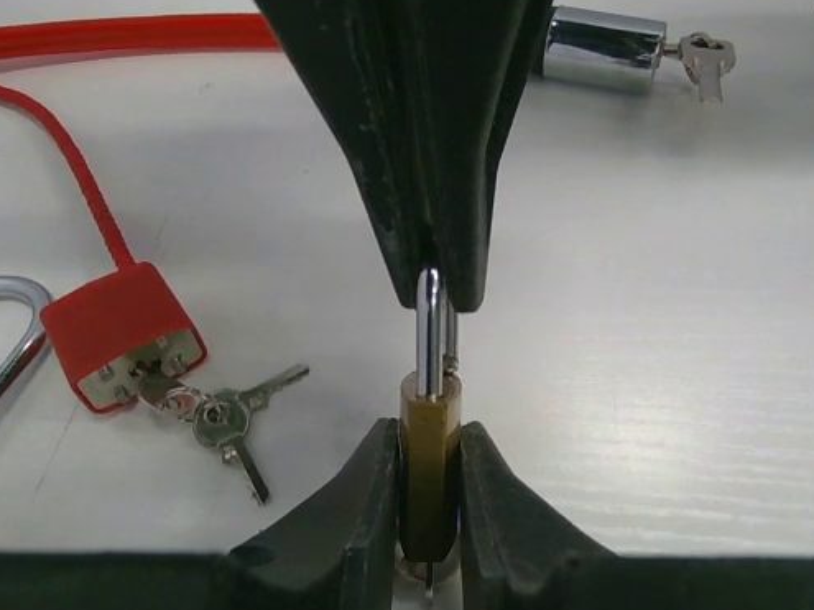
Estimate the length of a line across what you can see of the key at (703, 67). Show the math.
Actual size ≈ 1.5 cm
Endpoints: (684, 67), (732, 67)
Apparent size = 732 - 684 = 48 px
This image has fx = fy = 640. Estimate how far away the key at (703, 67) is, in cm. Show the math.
Depth = focal length * actual size / apparent size = 640 * 1.5 / 48 = 20.0 cm
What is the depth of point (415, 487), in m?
0.121
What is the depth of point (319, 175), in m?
0.221
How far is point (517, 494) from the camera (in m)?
0.098
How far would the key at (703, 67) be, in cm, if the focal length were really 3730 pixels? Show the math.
Depth = focal length * actual size / apparent size = 3730 * 1.5 / 48 = 116.6 cm
